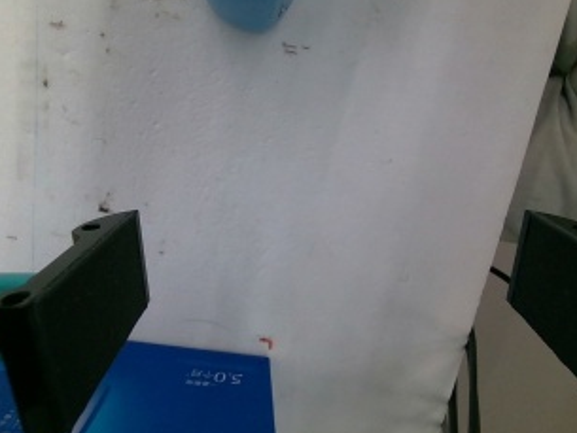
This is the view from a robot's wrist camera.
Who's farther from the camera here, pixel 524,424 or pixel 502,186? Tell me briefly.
Seen from the camera, of pixel 524,424 and pixel 502,186 the further one is pixel 524,424.
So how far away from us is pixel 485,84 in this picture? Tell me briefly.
Pixel 485,84 has a depth from the camera of 25.2 centimeters.
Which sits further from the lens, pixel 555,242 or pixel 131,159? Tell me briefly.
For pixel 131,159 versus pixel 555,242, the deeper object is pixel 131,159.
